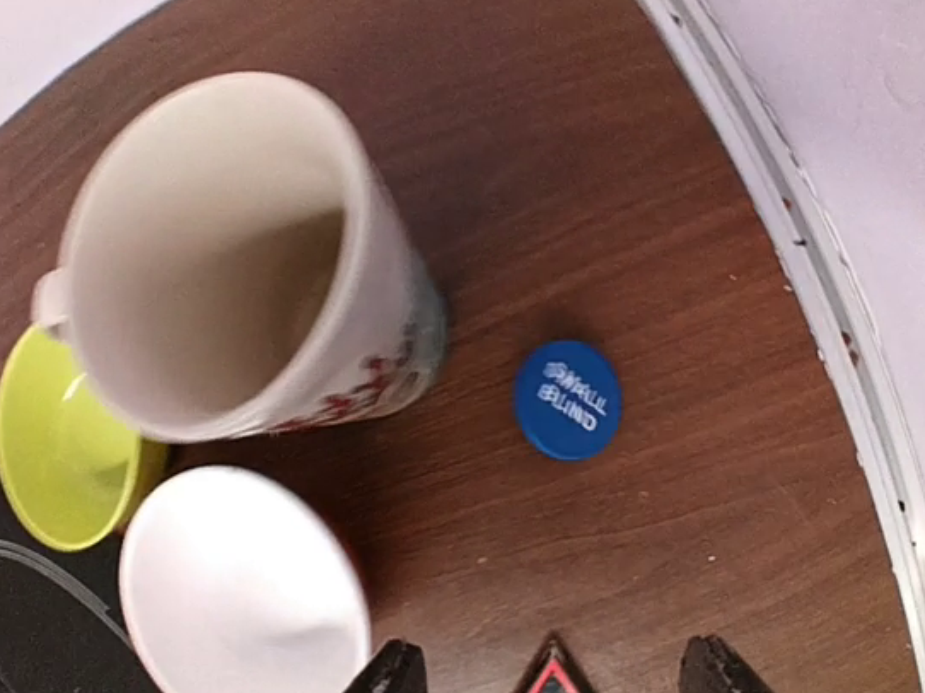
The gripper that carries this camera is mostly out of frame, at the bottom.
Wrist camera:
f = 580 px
(1) What is the distance between the camera and the blue disc near (567, 396), in inches? A rough figure will do.
Solution: I'd estimate 9 inches.
